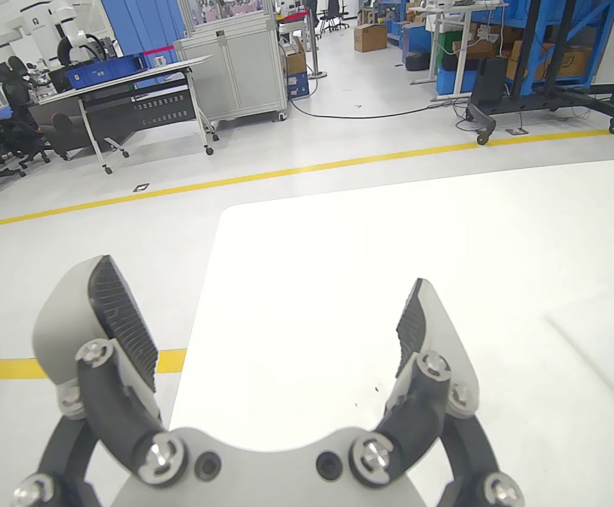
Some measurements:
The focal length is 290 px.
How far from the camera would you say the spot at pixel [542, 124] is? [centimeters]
Approx. 230.3 cm
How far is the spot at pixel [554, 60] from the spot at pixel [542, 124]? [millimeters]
Approx. 447 mm
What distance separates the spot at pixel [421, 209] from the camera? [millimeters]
Approx. 477 mm
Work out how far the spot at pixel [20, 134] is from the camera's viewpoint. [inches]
Approx. 129.0 in
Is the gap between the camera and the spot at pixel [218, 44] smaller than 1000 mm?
Nope
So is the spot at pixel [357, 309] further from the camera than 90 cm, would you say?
Nope
